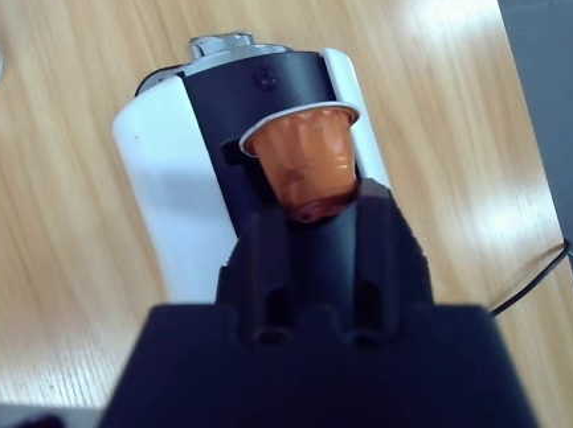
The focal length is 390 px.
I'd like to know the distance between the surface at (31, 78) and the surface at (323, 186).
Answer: roughly 30 cm
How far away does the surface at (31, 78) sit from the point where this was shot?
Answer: roughly 31 cm
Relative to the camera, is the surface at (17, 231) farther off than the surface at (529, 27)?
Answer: no
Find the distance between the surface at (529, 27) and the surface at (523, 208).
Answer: roughly 138 cm
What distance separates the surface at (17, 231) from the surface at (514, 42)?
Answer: roughly 164 cm
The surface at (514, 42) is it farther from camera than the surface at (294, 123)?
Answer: yes
